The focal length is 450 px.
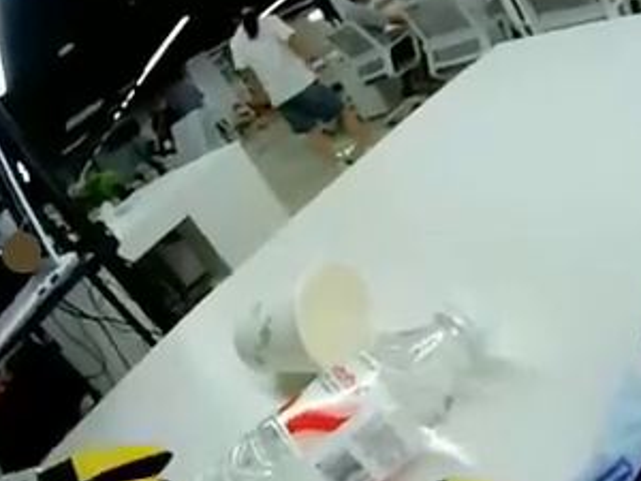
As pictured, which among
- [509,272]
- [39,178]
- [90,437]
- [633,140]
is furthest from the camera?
[39,178]

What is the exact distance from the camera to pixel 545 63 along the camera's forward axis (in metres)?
0.626

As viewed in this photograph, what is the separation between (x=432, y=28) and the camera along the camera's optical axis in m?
2.963

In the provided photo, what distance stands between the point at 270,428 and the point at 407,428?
6.6 cm

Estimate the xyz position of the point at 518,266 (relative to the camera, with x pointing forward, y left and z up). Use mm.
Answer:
(289, -135, -15)

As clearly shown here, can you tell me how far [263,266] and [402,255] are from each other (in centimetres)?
21.1

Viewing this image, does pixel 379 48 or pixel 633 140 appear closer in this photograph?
pixel 633 140

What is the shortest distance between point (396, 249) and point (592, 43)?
1.788 ft

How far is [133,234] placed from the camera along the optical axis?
5.935 ft

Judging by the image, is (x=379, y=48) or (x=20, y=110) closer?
(x=379, y=48)

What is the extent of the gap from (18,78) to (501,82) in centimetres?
495.8

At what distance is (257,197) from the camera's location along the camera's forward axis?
6.997ft

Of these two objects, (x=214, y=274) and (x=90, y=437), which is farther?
(x=214, y=274)

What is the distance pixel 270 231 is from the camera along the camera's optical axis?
216.8 cm

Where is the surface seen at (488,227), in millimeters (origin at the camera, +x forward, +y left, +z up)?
(347, -135, 12)

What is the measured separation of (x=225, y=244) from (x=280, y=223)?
1.002 feet

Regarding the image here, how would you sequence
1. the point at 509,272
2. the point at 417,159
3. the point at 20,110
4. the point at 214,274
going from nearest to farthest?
the point at 509,272, the point at 417,159, the point at 214,274, the point at 20,110

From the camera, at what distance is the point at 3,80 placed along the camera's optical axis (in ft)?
11.465

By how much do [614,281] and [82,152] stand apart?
5.294m

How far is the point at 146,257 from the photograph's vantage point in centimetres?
190.2

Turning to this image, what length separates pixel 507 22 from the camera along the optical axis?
2756mm

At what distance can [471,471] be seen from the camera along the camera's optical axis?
0.602 ft

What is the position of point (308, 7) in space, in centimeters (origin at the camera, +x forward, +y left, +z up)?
(469.6, 10.6, 268.0)
